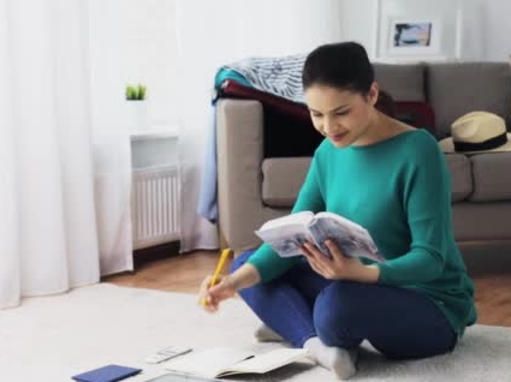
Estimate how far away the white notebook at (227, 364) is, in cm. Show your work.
Edge pixels: (166, 362), (302, 361)
Real size ≈ 29.0 cm
Apparent size = √((302 - 166)² + (362 - 361)²) = 136 px
Focal length ≈ 980 px
Distance from the camera = focal length × real size / apparent size = 980 × 29.0 / 136 = 209.0 cm
